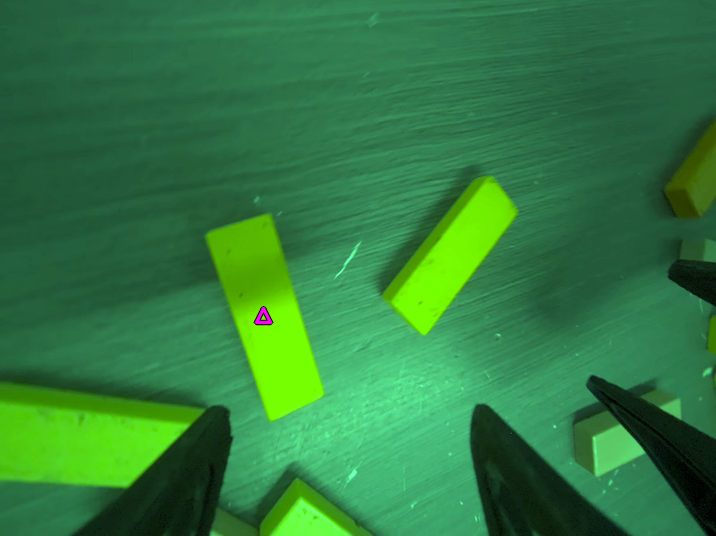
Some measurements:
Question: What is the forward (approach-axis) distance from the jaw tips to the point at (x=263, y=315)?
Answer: Roughly 5.4 cm ahead of the tips.

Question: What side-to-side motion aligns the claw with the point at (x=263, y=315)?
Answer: 3.7 cm to the left or so.

